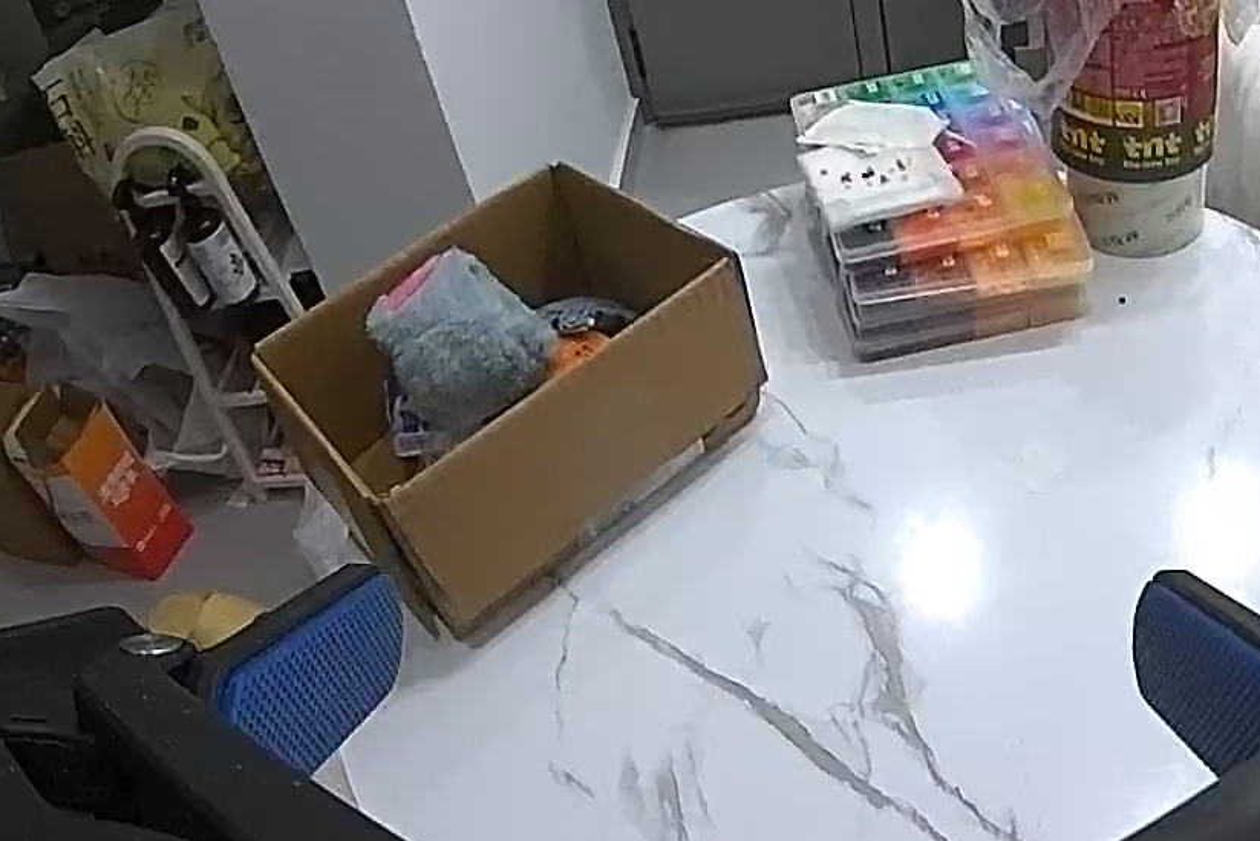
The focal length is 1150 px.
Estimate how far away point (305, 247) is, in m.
1.352
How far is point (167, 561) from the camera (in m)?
1.521
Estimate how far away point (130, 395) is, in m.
1.506
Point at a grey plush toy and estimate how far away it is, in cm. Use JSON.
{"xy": [464, 343], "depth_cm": 51.0}
